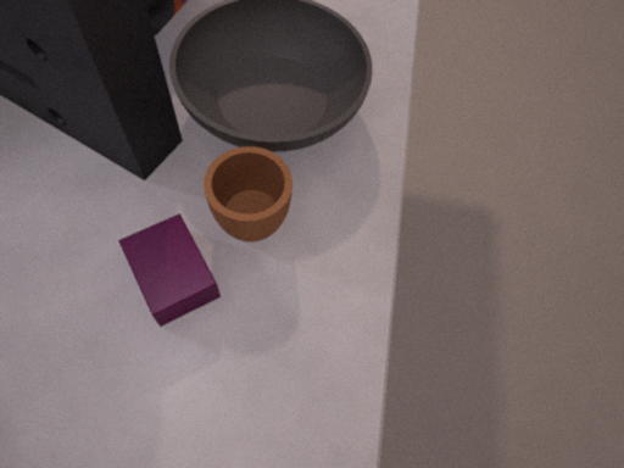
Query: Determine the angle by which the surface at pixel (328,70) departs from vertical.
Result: Roughly 52°.
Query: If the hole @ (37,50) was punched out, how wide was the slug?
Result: Roughly 0.5 inches.
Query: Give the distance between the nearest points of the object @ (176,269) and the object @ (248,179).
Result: Roughly 0.6 inches.
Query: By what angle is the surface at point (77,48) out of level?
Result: Roughly 90°.
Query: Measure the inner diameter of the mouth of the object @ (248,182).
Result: Roughly 1.7 inches.
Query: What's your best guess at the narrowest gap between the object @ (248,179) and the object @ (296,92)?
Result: Roughly 0.2 inches.
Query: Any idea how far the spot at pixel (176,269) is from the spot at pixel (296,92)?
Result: Roughly 6.5 inches.
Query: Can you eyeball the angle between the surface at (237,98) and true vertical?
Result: Roughly 90°.
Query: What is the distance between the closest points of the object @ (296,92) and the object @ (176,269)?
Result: Roughly 2.2 inches.
